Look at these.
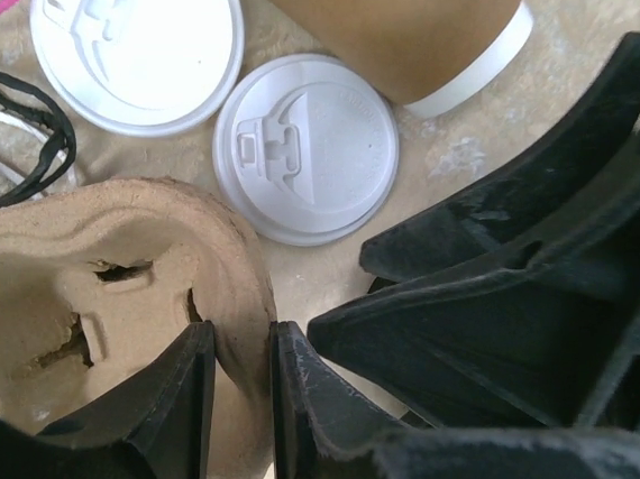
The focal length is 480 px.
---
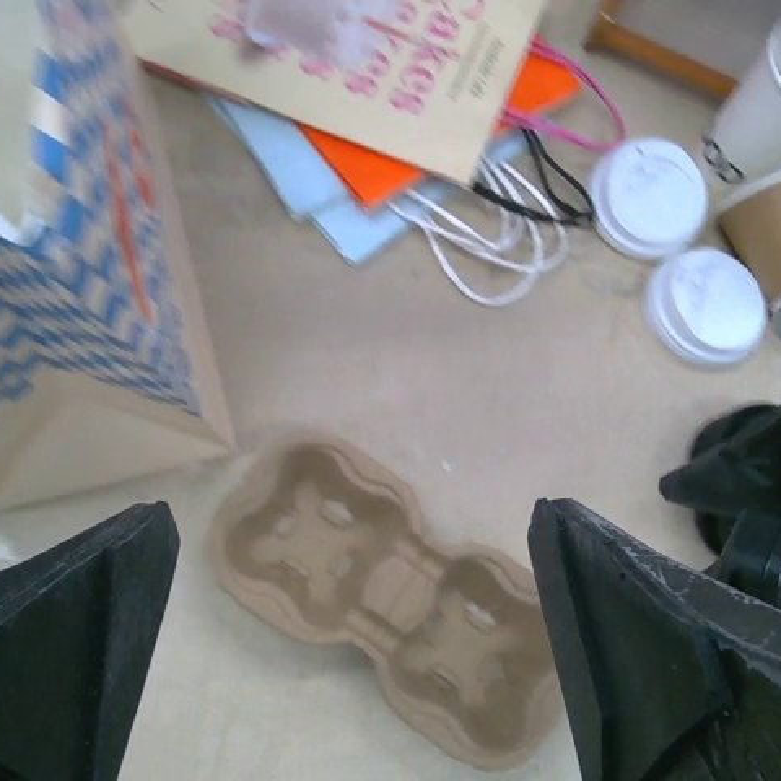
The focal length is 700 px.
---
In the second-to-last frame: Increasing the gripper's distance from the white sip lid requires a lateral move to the right.
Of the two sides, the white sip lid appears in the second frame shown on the right.
